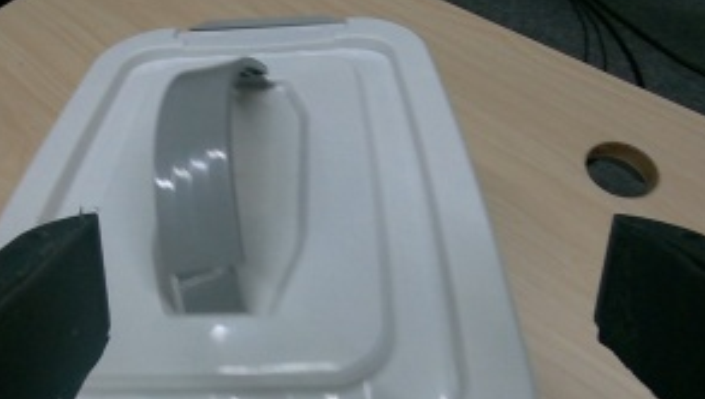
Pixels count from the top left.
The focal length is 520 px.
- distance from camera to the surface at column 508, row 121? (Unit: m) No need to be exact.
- approx. 0.42 m
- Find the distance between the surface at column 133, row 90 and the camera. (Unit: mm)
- approx. 288 mm
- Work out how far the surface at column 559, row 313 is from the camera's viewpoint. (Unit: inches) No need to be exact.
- approx. 13 in
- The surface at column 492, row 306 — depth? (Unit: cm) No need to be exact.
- approx. 21 cm
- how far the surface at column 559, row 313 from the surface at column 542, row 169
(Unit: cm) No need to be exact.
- approx. 11 cm
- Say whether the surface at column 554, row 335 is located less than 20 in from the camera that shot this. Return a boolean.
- true
